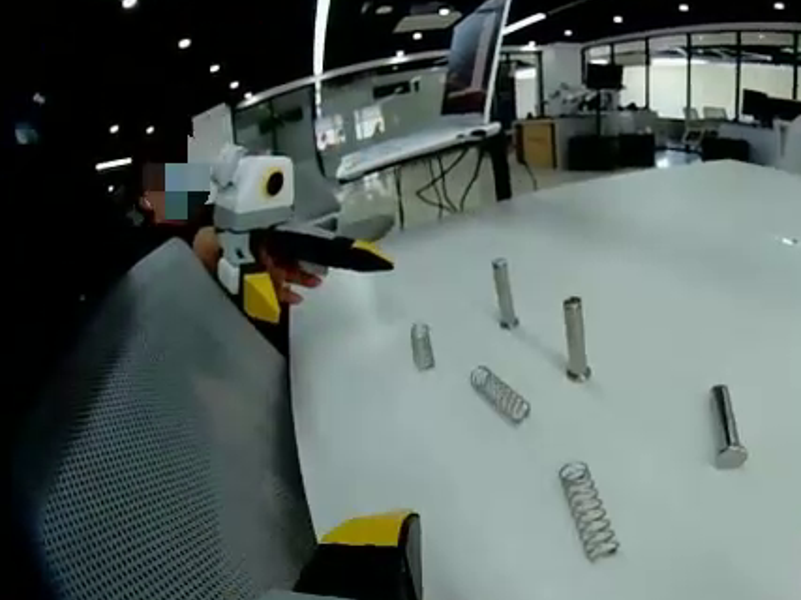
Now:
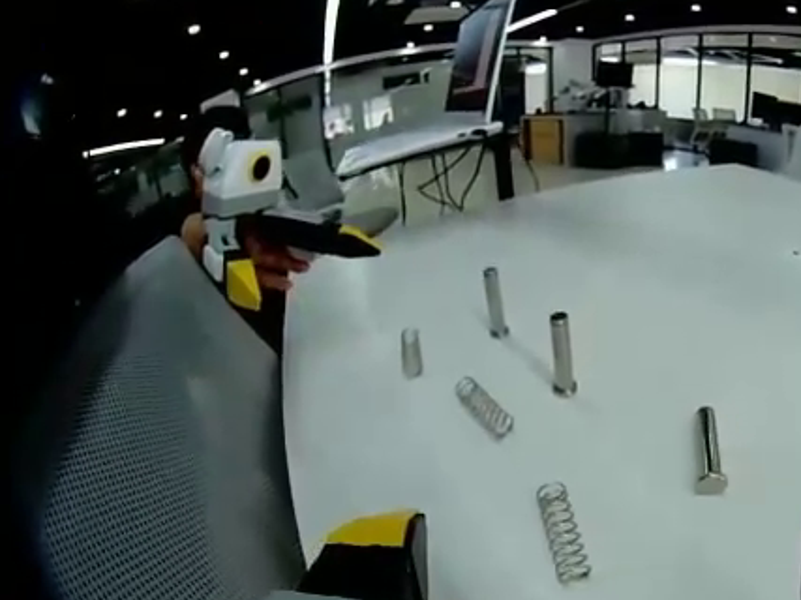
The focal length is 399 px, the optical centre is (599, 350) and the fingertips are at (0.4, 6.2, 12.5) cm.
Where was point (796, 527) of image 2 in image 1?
out of view
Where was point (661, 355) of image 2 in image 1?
[670, 339]
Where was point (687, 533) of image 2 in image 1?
[706, 510]
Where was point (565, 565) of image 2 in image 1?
[593, 542]
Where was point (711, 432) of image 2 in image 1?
[728, 408]
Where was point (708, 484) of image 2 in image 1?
[727, 458]
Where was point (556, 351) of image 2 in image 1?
[569, 336]
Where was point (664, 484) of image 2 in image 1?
[683, 461]
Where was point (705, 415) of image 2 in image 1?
[719, 393]
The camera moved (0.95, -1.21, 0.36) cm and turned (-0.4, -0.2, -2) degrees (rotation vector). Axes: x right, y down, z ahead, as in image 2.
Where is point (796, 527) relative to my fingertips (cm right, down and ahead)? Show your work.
Match in image 1: out of view, so can't triangulate
Depth ≈ 17.3 cm
Right of the camera ≈ 10.2 cm
Down from the camera ≈ 9.2 cm
Offset = (right, down, depth) − fingertips = (10.2, 9.2, 17.3) − (0.4, 6.2, 12.5) = (9.8, 3.0, 4.8) cm
Would the fingertips close on that exact spot? no
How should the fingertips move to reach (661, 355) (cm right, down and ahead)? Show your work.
Match in image 1: (670, 339)
Lens distortion: small
With the camera's turn undone = (670, 339) rotated by (0.4, 0.2, 2) degrees = (672, 339)
Parallax in y = 339 − 355 = -16 px
Pixels from centre = 339 − 350 = -11 px
Depth = (focal length × move down − pixels from centre × move ahead) / parallax = (399 × (-1.21) − (-11) × 0.36) / (-16) = (-482.79 − (-3.96)) / (-16) = -478.83 / (-16) = 29.9 cm
Right of the camera = (x − centre x) × depth / focal length = (661 − 599) × 29.9 / 399 = 4.6 cm
Down from the camera = (y − centre y) × depth / focal length = (355 − 350) × 29.9 / 399 = 0.4 cm
Offset = (right, down, depth) − fingertips = (4.6, 0.4, 29.9) − (0.4, 6.2, 12.5) = (4.2, -5.8, 17.4) cm
Would the fingertips close on that exact spot? no
